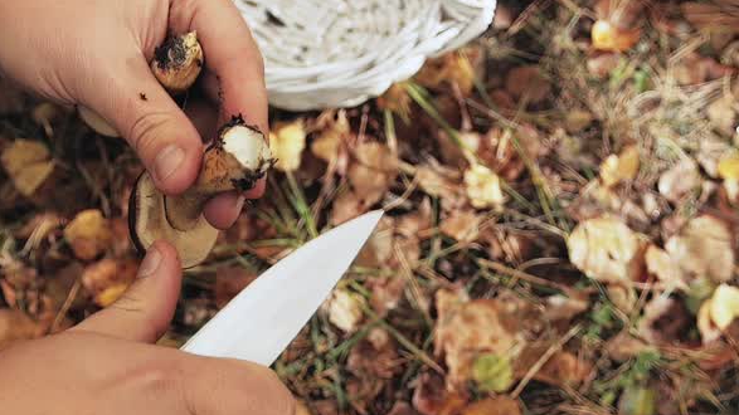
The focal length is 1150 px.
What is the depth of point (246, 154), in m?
0.392
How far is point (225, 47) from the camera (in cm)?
40.7
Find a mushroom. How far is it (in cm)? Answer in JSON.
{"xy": [188, 206], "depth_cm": 42.4}
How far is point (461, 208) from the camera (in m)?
0.595
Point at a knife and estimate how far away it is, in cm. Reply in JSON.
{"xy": [249, 332], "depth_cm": 39.5}
